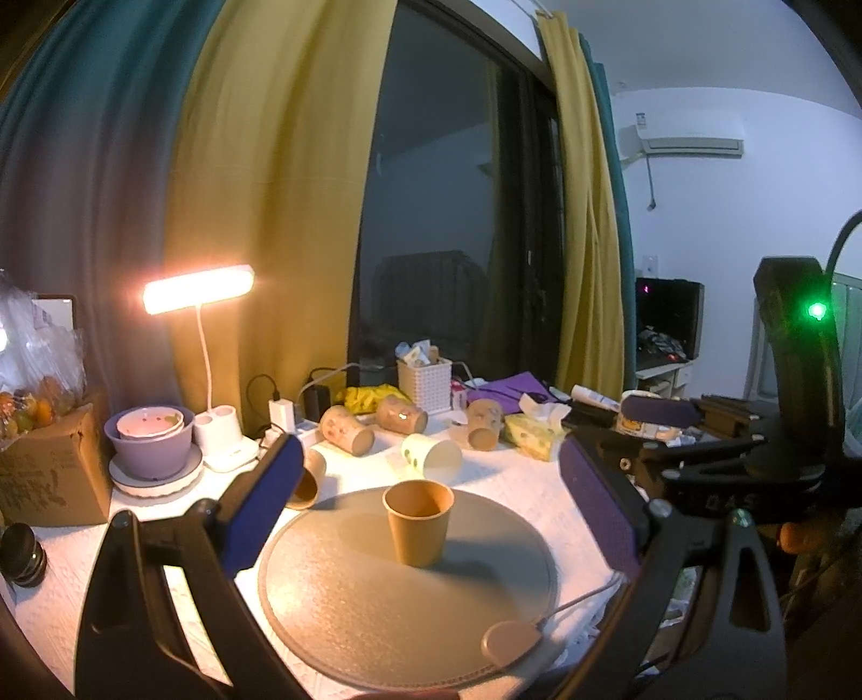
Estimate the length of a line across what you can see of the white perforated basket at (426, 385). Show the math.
Real size: about 11.9 cm
Opposite edges: (399, 387), (450, 384)
Size in the image = sqrt((450 - 399)^2 + (387 - 384)^2) = 51 px
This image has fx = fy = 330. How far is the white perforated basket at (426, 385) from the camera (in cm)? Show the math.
Distance from the camera = focal length * real size / size in the image = 330 * 11.9 / 51 = 77.0 cm
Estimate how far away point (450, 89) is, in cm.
103.1
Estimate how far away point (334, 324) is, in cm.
63.7
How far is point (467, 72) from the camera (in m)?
1.074
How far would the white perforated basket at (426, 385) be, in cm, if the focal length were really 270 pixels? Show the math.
Distance from the camera = focal length * real size / size in the image = 270 * 11.9 / 51 = 63.0 cm
